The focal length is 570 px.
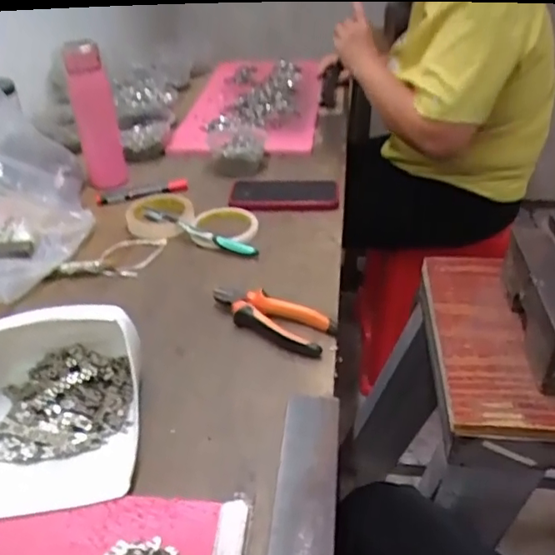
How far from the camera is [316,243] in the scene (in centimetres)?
77.8

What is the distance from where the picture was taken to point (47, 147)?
0.918 m

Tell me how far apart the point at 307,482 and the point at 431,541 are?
208 mm

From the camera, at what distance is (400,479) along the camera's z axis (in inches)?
44.65

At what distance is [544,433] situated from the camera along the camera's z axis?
0.558m

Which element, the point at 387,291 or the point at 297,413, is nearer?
the point at 297,413

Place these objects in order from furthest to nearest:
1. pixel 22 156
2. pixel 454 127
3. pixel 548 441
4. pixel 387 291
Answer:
pixel 387 291
pixel 454 127
pixel 22 156
pixel 548 441

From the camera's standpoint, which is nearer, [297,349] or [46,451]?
[46,451]

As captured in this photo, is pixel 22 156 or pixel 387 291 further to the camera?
pixel 387 291

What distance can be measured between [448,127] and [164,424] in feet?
2.533

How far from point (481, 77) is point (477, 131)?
10.0 centimetres

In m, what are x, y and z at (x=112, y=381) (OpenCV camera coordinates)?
(-0.158, 0.099, 0.543)

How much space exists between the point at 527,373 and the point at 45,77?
101.2 centimetres

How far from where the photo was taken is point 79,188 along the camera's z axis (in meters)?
0.931

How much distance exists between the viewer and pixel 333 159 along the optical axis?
99.3 cm

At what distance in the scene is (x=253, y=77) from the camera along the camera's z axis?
1329 mm

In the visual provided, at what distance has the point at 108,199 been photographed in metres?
0.916

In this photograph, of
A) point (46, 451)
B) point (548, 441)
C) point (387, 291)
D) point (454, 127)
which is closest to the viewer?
point (46, 451)

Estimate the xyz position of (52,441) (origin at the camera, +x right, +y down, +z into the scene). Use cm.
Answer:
(-19.6, 14.3, 49.6)

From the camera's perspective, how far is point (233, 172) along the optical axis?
993mm

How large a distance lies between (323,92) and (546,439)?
84.9cm

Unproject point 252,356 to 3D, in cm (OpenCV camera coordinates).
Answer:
(-2.7, 8.3, 59.8)

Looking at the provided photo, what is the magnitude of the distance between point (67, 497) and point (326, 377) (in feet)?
0.845
